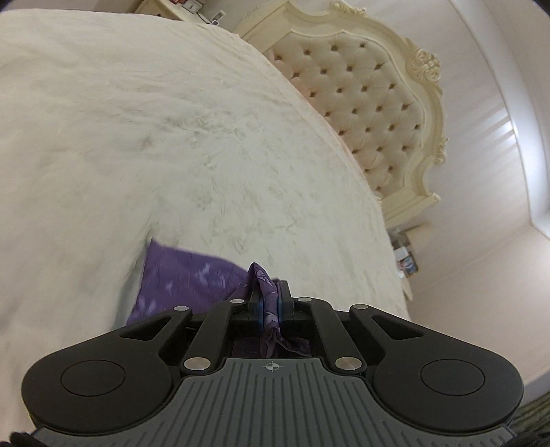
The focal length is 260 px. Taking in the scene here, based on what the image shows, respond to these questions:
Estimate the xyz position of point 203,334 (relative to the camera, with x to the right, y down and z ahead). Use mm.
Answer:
(-22, 33, 75)

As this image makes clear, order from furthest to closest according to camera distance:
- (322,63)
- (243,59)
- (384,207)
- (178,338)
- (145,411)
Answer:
(384,207)
(322,63)
(243,59)
(178,338)
(145,411)

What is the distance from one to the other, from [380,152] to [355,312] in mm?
1664

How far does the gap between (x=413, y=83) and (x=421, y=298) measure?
1.762 metres

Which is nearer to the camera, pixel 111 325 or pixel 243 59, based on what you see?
pixel 111 325

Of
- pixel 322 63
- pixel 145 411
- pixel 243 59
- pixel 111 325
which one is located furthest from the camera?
pixel 322 63

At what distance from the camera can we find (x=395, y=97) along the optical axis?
1.283 meters

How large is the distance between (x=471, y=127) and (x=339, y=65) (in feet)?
3.378

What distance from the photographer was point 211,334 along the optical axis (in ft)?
0.250

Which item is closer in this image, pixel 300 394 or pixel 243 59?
pixel 300 394

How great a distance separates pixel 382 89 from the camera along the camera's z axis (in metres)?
1.273

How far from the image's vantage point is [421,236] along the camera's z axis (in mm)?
1759

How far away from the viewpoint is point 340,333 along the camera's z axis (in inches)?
2.97

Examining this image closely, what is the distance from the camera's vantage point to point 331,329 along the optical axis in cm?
7.8

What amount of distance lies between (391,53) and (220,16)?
106.0 cm

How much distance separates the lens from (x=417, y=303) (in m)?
1.971

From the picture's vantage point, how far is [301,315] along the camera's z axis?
9.9 cm

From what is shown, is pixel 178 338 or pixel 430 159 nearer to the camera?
pixel 178 338

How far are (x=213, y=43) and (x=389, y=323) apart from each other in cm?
97.4

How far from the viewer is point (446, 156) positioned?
55.49 inches

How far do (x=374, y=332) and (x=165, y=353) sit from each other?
6.7 centimetres

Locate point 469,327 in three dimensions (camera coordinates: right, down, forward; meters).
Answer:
(1.602, 0.779, 1.484)

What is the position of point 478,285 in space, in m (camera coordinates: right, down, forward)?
(1.762, 0.471, 1.599)
